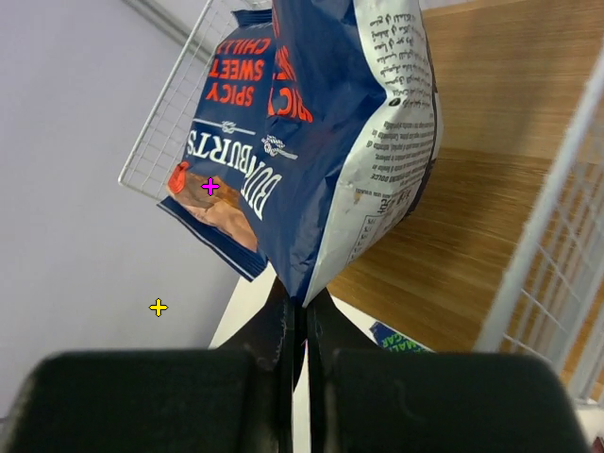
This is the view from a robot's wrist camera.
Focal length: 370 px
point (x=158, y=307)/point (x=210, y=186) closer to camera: point (x=210, y=186)
